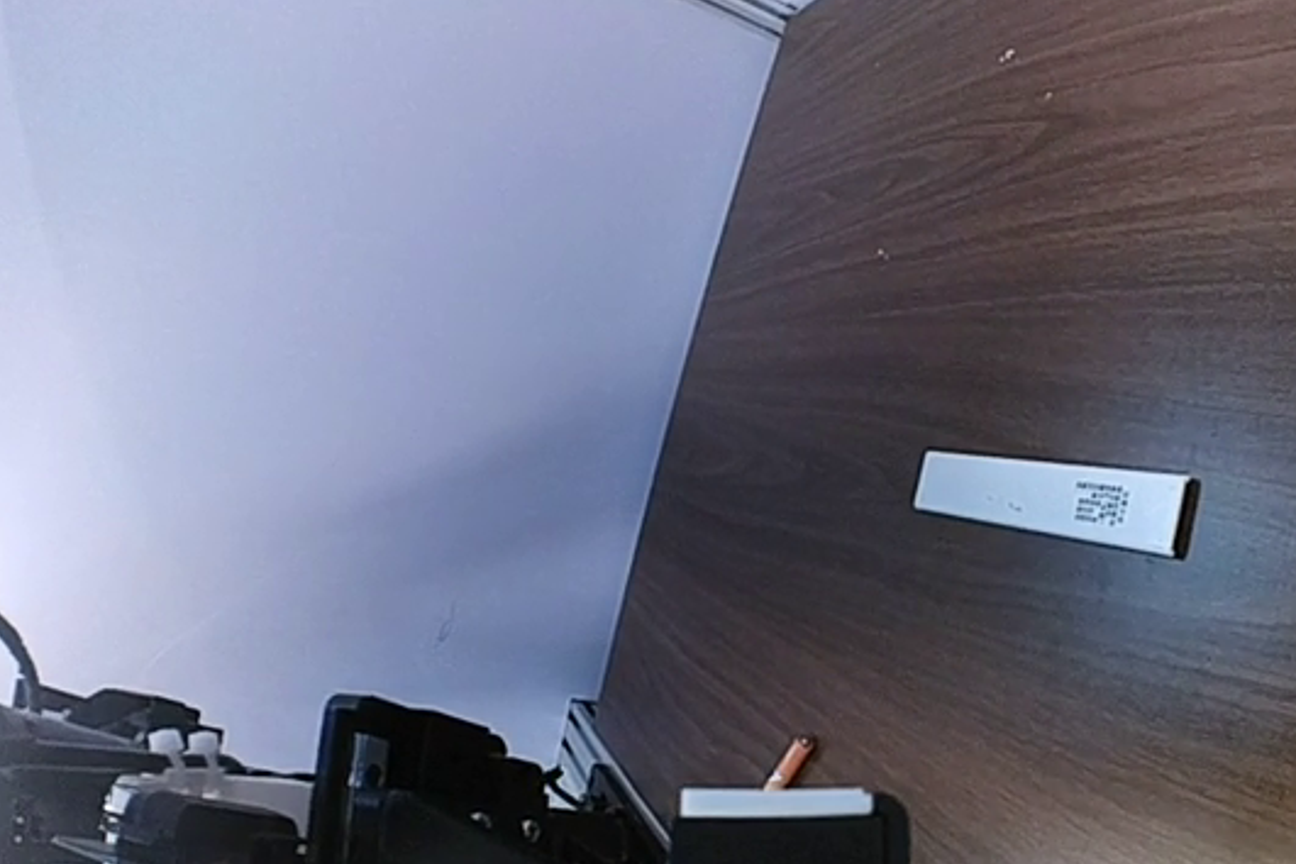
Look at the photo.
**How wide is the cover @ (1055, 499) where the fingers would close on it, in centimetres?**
approximately 2.9 cm

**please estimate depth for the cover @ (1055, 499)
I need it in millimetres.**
approximately 317 mm

